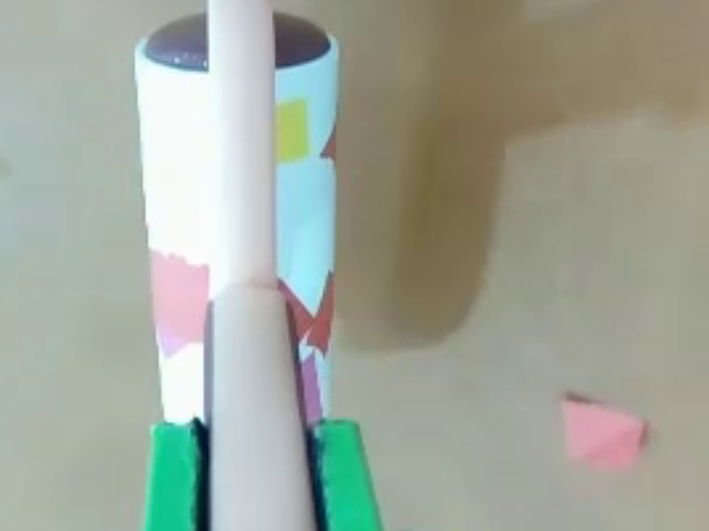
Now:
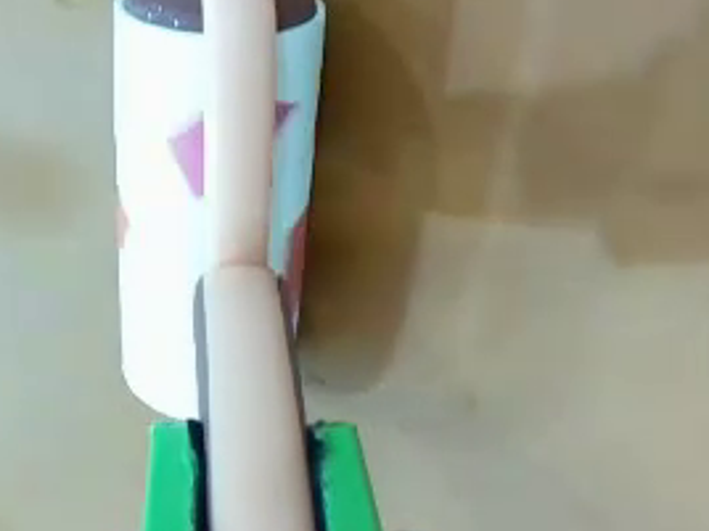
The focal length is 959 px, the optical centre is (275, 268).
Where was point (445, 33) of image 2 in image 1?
hidden
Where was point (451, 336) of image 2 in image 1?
hidden
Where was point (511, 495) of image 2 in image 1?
out of view
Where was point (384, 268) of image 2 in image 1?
hidden
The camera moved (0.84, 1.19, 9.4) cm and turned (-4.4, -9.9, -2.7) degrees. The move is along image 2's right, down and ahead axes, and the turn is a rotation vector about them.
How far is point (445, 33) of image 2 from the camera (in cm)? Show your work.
In image 1: hidden, so can't triangulate
Depth by eye ≈ 18.2 cm
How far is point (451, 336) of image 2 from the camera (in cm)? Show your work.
In image 1: hidden, so can't triangulate
Depth by eye ≈ 20.9 cm
